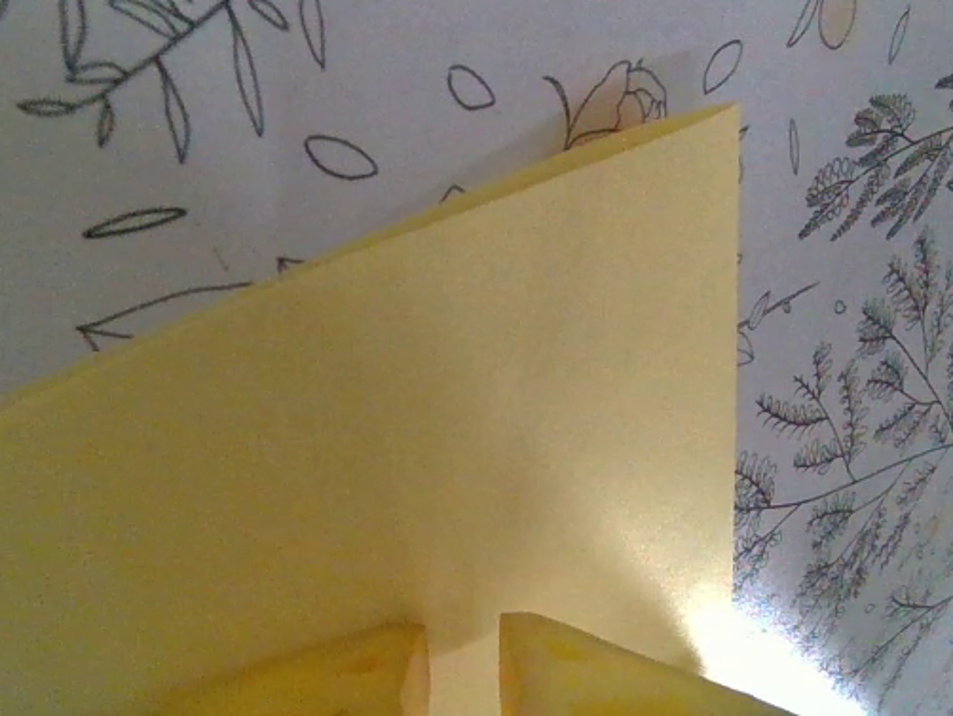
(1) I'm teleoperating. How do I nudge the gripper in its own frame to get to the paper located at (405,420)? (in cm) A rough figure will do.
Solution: 1 left, then 3 up, then 0 back
